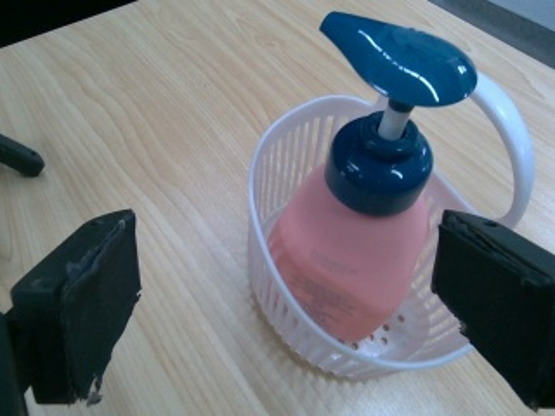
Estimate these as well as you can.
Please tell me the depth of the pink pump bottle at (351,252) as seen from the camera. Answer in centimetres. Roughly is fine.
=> about 16 cm
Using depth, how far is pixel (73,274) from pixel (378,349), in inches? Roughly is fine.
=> about 8 in
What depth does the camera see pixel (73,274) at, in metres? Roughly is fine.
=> about 0.06 m
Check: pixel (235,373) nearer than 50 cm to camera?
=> yes
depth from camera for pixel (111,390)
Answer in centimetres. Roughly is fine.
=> about 21 cm
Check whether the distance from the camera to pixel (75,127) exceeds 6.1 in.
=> yes
